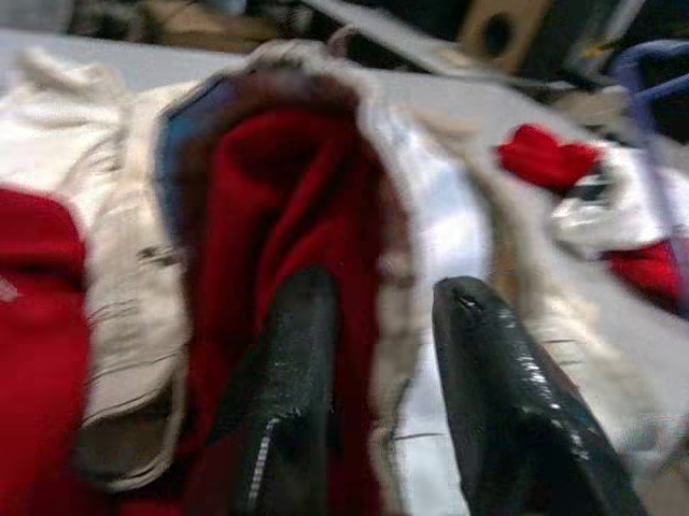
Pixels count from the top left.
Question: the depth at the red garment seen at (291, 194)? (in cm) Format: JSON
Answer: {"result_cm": 12}

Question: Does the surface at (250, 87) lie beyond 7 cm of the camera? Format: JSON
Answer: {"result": true}

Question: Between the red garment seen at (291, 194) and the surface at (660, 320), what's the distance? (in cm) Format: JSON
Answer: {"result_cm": 42}

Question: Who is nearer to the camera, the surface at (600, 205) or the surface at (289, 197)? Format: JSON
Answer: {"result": "surface at (289, 197)"}

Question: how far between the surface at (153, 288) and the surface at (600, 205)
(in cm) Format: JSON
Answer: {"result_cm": 45}

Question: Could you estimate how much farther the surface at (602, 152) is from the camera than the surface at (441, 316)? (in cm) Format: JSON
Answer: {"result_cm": 46}

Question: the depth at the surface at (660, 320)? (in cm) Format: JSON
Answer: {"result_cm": 40}

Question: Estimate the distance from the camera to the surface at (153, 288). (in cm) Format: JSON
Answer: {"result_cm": 17}

